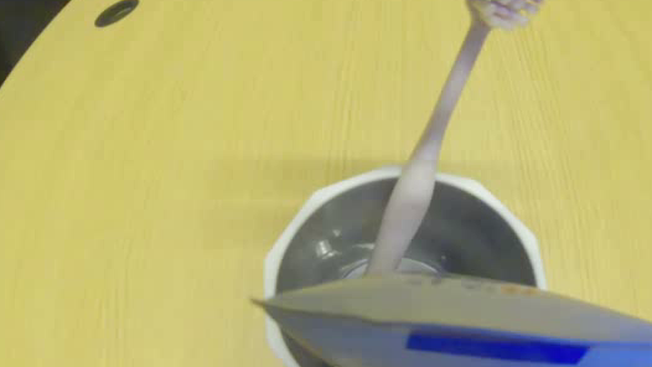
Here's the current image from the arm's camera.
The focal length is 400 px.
Q: Which one is less deep in the scene, point [132, 225] or point [573, 29]?
A: point [132, 225]
Q: Using depth, how far is point [573, 29] from point [315, 99]? Report lengths in metres.
A: 0.255 meters
Q: Say the depth of point [114, 198]. Report lengths in metres.
A: 0.250 meters
Q: Compare the depth of point [599, 97] and point [187, 5]; which is closer to the camera?
A: point [599, 97]
Q: How far off is point [304, 68] from whoever took this picture? Report lengths in metres.
A: 0.287 meters
Q: From this vantage point, how far off is point [315, 99]? Report lengths in metres.
A: 0.270 meters
Q: I'd like to know the distance between point [114, 198] and point [599, 97]. Report lengths in metres.
A: 0.369 meters
